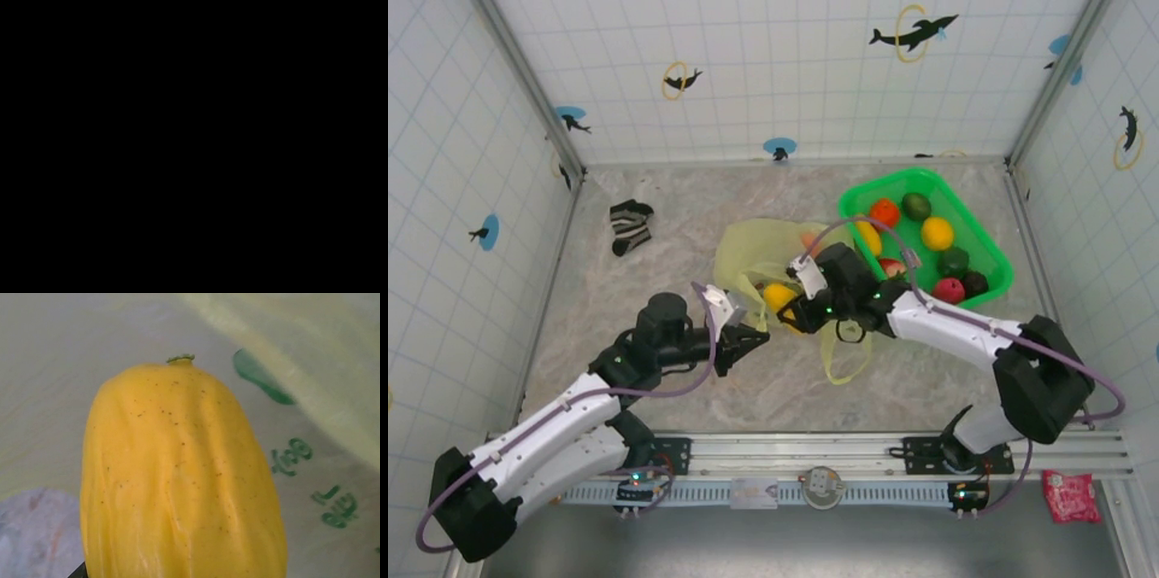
[INFO] relative depth the surface at column 378, row 486 wrt the surface at column 191, row 405: 4.3 inches.
[INFO] the yellow fruit at column 180, row 501 depth estimate: 2.7 inches.
[INFO] viewer distance to the surface at column 124, row 542: 2.7 inches.
[INFO] camera depth of the surface at column 302, row 534: 7.6 inches.
[INFO] camera range to the surface at column 309, row 545: 7.4 inches.
